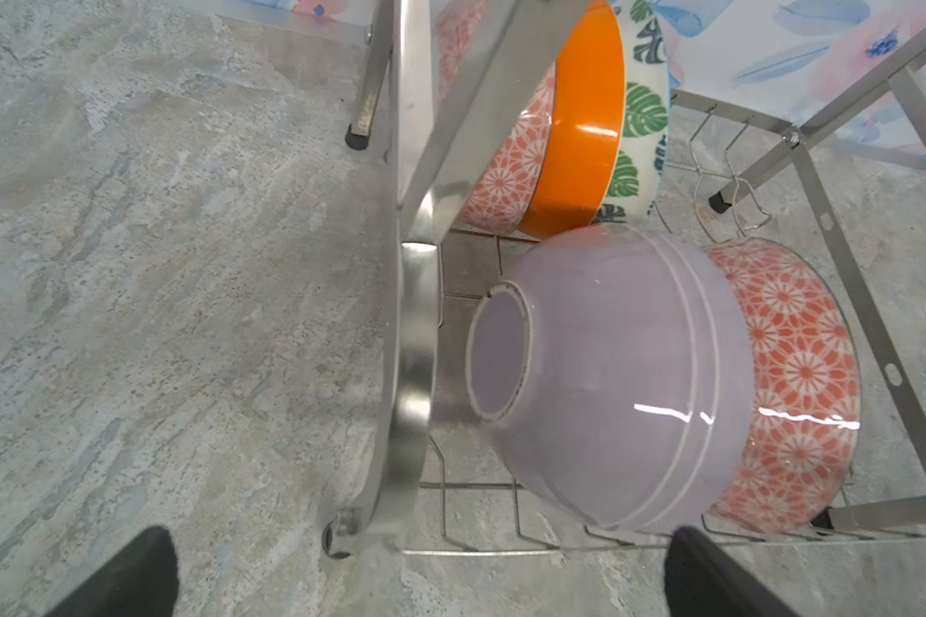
Rotating the image by a half turn, which half holds the plain lilac bowl near (607, 368), left or right? left
Would a gripper entering from the right border of the photo reach the plain lilac bowl near (607, 368) sooner than one entering from the left border? yes
If the pink-patterned bowl near (805, 361) were pushed a little toward the right edge of the frame, would it get farther from the centre? yes
